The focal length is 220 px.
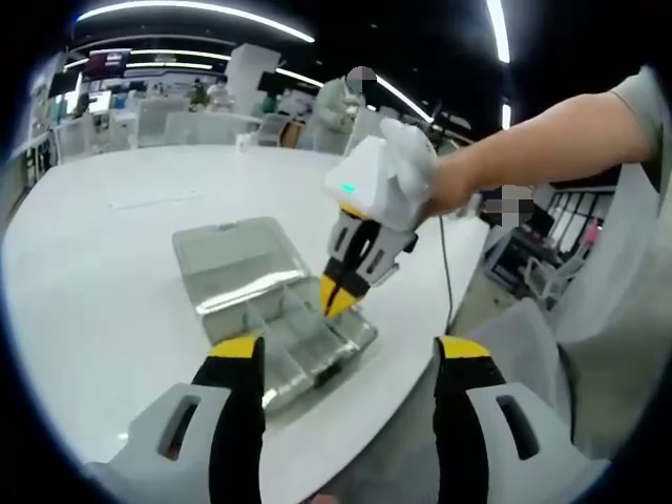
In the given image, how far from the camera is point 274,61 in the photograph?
11.151 feet

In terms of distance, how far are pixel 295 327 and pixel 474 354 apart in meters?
0.230

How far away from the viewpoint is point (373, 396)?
21.7 centimetres

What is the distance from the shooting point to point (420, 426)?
188mm

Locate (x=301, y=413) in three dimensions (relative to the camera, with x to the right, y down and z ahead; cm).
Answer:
(-4.4, 17.1, 17.7)

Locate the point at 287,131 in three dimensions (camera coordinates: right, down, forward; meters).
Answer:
(-0.908, -1.764, 3.083)

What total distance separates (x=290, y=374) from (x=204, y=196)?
1.566ft

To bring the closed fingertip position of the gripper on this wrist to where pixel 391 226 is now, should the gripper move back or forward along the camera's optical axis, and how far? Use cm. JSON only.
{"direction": "forward", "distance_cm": 4.5}

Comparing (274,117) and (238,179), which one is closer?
(238,179)

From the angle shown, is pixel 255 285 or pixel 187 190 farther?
pixel 187 190

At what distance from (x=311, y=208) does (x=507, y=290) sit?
3.043 metres

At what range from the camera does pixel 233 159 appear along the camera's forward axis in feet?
2.577

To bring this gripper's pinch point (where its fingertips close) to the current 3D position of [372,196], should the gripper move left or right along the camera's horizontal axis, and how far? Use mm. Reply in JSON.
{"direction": "right", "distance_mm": 20}

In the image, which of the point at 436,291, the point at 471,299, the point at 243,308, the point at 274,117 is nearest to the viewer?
the point at 243,308

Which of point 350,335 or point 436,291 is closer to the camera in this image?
point 350,335

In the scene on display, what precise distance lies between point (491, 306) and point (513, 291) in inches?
29.14

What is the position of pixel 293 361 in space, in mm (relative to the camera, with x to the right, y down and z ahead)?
(-46, 104, 175)

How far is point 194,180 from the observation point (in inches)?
20.39

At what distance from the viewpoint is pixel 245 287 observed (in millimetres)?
247

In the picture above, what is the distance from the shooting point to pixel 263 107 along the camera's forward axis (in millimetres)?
3036

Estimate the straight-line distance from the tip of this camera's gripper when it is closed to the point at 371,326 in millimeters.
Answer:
138

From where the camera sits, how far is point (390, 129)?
0.133 m

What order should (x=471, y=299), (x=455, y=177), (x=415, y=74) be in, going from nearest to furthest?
1. (x=455, y=177)
2. (x=471, y=299)
3. (x=415, y=74)

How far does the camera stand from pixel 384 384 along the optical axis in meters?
0.235

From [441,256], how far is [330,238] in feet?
1.616

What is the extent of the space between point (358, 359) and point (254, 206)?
1.366 ft

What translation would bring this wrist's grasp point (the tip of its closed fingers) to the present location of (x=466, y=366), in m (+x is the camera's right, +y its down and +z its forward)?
(0.054, 0.001, -0.051)
